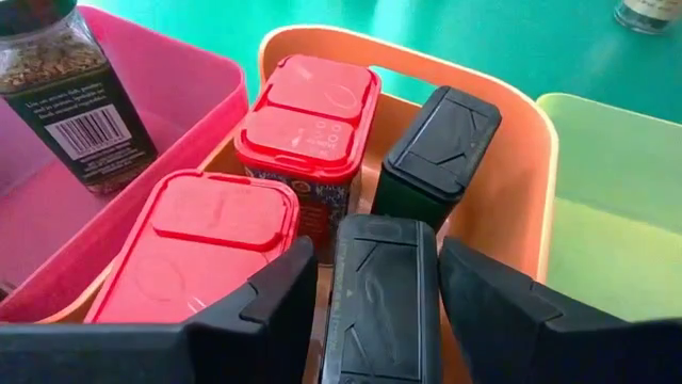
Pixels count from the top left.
Which way must you shift to be aligned with the orange tray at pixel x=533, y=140: left or right?
right
wrist view, how much up or down to line the jaws with the orange tray, in inches?
up: 1.1 in
How far does the hand need to go straight ahead to be even with the orange tray, in inches?
1.9 in
Quick one: depth of the black spice box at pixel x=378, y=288, in inches?
3.7 in
